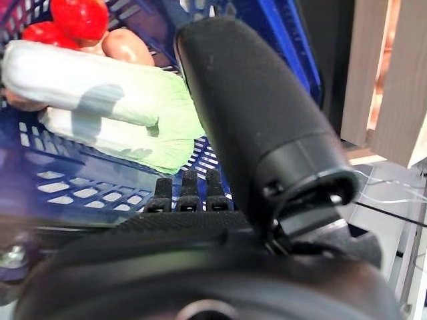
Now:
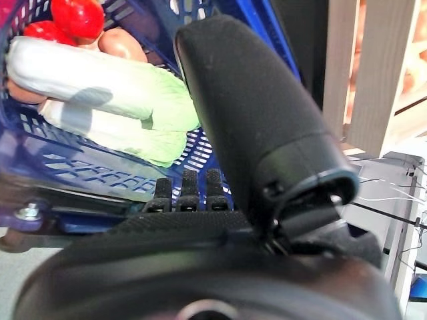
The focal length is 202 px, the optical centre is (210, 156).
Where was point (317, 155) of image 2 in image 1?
on the gripper
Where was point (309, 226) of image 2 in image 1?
on the gripper
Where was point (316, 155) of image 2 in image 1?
on the gripper
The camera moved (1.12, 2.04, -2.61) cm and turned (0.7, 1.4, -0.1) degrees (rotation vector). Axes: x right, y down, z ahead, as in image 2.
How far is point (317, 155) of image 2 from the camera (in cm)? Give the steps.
Match in image 1: it moves with the camera, so can't triangulate
Depth by eye ≈ 5.6 cm
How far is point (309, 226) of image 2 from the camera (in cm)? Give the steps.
Match in image 1: it moves with the camera, so can't triangulate
Depth by eye ≈ 6.0 cm
